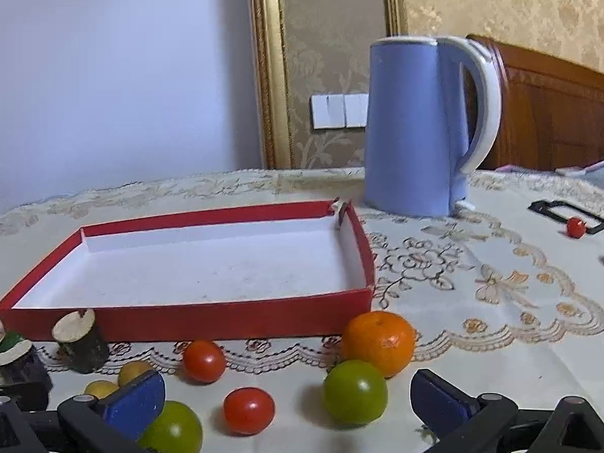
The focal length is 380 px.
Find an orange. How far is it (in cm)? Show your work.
Position in the image: (376, 337)
Opposite edges: (346, 326), (412, 355)
Apparent size = √((412 - 346)² + (355 - 326)²) = 72 px
Actual size ≈ 4.3 cm
Distance from the camera = focal length · actual size / apparent size = 380 · 4.3 / 72 = 22.7 cm
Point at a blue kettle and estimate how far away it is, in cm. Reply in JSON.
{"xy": [421, 157], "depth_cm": 42.4}
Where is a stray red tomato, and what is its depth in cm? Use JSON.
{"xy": [248, 408], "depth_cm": 18.3}
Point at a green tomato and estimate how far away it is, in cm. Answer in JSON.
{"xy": [356, 394], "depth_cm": 18.0}
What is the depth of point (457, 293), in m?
0.294
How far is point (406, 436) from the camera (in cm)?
17.9
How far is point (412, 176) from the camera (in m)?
0.437
